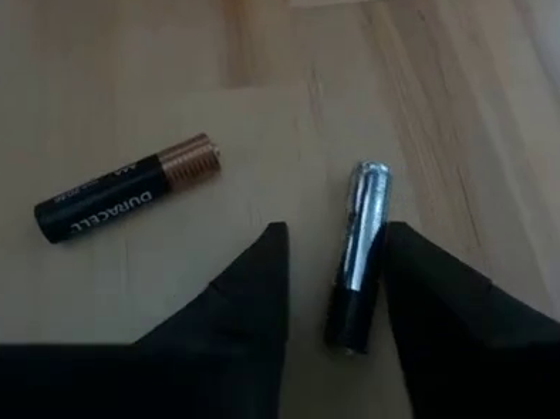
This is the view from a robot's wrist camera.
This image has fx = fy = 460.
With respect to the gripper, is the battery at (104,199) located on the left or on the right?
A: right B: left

B

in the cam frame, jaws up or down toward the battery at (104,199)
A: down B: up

B

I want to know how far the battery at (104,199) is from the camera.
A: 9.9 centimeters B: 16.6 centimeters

A

